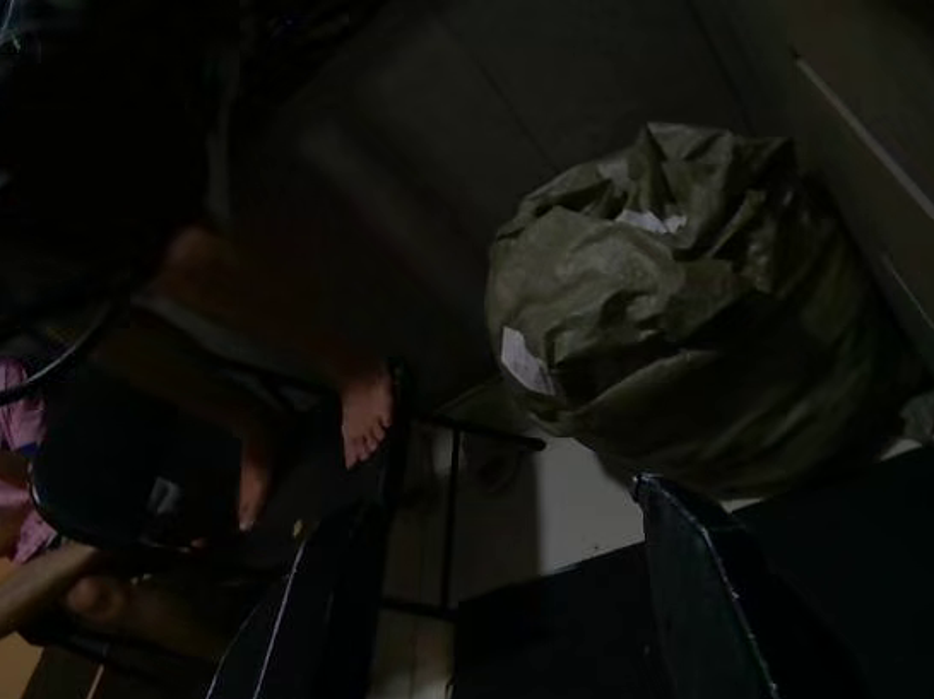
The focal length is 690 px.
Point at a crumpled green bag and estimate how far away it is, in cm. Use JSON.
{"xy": [683, 308], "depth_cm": 81.3}
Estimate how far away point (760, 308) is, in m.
0.829
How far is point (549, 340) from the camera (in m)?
0.909
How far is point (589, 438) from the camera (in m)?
1.019
